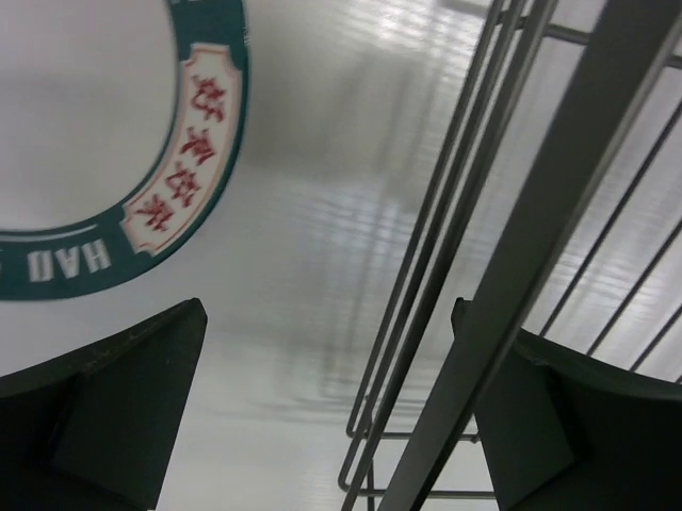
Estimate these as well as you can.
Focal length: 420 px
camera depth of the surface at (x=35, y=253): 0.154 m
front-most of the surface at (x=129, y=136), the surface at (x=409, y=268): the surface at (x=129, y=136)
range to the surface at (x=379, y=212): 0.166 m
lens-to-surface at (x=46, y=480) distance: 0.071 m
